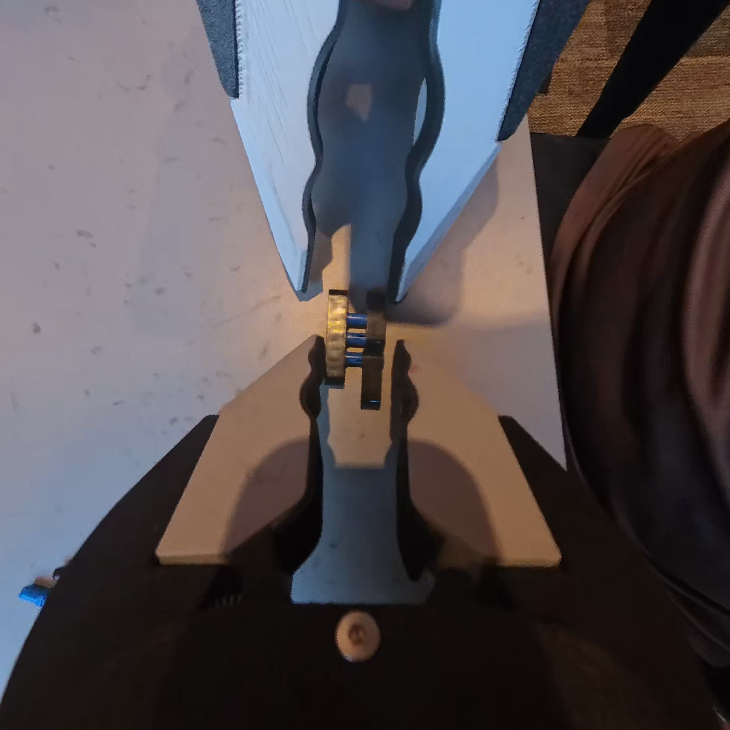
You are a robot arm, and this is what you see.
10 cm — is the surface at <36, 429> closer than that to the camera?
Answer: No
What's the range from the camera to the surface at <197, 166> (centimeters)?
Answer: 15.9 cm
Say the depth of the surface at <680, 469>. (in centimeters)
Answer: 18.0 cm
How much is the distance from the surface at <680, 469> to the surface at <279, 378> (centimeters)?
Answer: 19.7 cm
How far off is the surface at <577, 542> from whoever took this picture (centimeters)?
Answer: 6.5 cm
